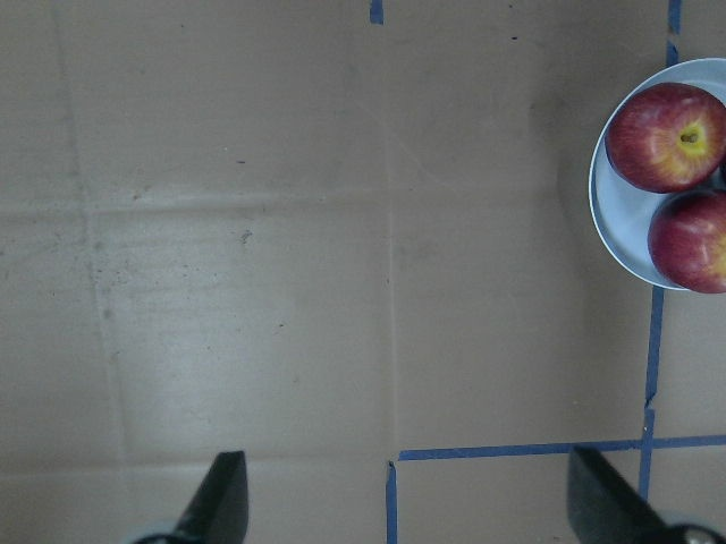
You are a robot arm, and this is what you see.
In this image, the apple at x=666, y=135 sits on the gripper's right.
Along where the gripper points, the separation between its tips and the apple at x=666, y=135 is 9 in.
